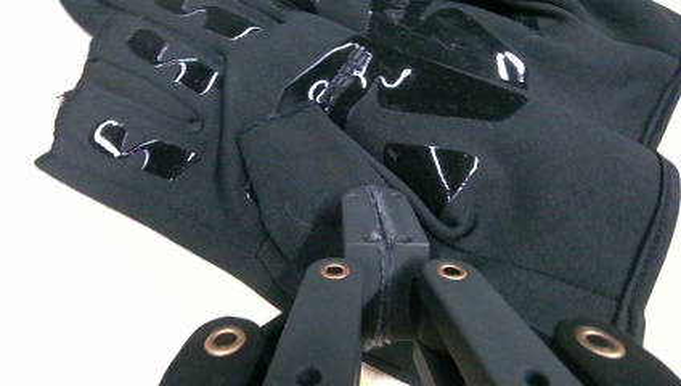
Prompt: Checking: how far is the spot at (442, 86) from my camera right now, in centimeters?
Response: 12.7 cm.

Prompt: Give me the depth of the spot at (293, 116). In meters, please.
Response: 0.122 m.

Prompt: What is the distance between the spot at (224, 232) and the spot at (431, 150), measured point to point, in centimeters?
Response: 7.0 cm.

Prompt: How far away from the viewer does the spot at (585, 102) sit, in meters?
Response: 0.135 m.

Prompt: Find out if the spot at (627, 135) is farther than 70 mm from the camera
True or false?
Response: True.

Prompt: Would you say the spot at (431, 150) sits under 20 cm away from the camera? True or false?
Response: True.

